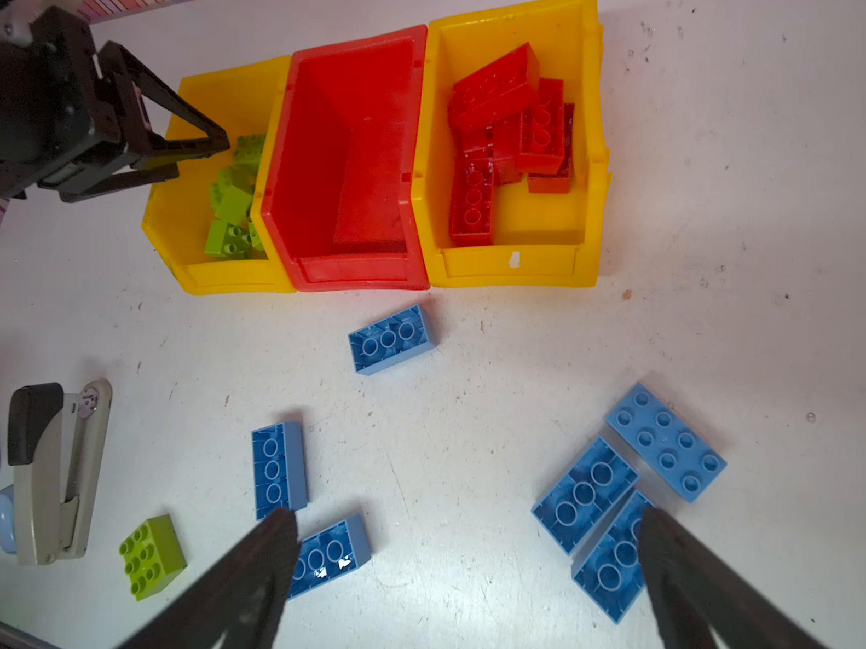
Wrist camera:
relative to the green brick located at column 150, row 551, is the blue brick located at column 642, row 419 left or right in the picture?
Right
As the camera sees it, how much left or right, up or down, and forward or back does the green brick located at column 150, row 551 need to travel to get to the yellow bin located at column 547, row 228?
32 cm to the right / 25 cm up / 1 cm back
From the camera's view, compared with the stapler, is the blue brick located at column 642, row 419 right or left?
Right
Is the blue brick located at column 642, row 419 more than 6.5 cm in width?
No
